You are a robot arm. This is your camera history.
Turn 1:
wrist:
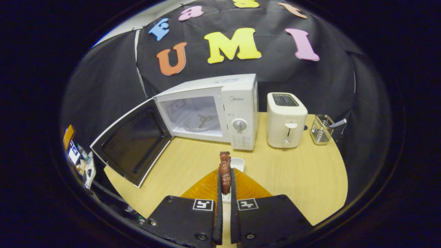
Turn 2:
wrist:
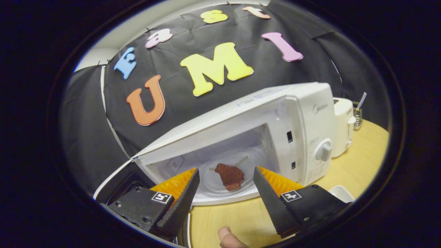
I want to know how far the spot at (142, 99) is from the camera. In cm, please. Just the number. 50.3
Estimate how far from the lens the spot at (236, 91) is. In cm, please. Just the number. 54.1
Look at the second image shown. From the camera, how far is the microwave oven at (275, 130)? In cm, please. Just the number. 16.4
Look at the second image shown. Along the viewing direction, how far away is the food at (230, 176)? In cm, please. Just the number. 29.7
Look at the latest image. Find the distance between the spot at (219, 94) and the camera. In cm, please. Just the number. 54.6
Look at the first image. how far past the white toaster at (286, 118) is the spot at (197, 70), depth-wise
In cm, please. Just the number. 33.1
